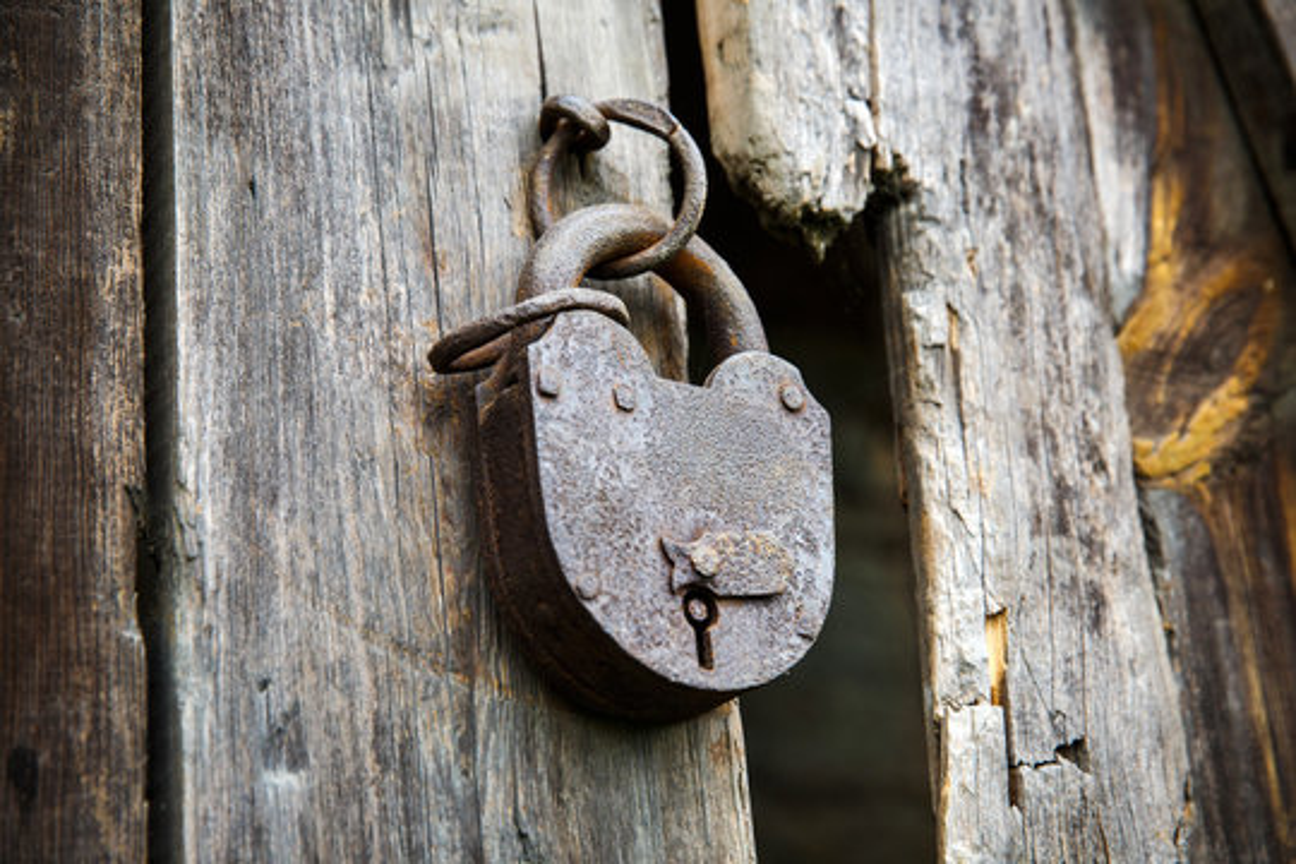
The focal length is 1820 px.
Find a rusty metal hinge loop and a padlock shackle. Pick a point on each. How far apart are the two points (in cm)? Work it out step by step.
Rusty metal hinge loop: pixel (512, 318), depth ≈ 48.5 cm
Padlock shackle: pixel (678, 272), depth ≈ 54.1 cm
Gap across the image ≈ 4.8 cm
Depth gap = 54.1 - 48.5 = 5.6 cm
Distance = √(gap across the image² + depth gap²) = √(4.8² + 5.6²) = 7.4 cm
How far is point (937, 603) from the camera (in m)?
0.569
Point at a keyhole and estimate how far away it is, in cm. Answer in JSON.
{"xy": [702, 622], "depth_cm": 49.1}
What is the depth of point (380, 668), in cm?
48.3
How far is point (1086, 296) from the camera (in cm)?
63.3
